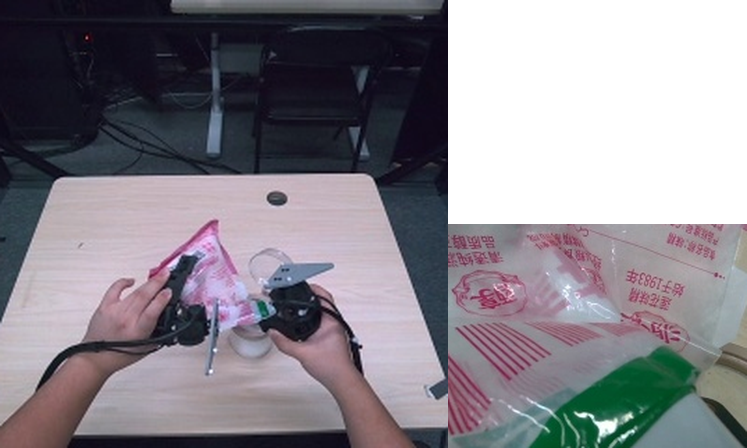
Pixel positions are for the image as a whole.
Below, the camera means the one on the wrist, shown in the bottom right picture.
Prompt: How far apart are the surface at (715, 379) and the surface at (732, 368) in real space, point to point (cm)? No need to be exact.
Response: About 1 cm

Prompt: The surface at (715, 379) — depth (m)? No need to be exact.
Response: About 0.13 m

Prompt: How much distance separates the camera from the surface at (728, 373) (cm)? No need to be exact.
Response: About 13 cm

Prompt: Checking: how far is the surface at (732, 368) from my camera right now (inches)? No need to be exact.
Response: About 5 in

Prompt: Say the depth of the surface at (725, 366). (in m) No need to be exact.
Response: About 0.13 m

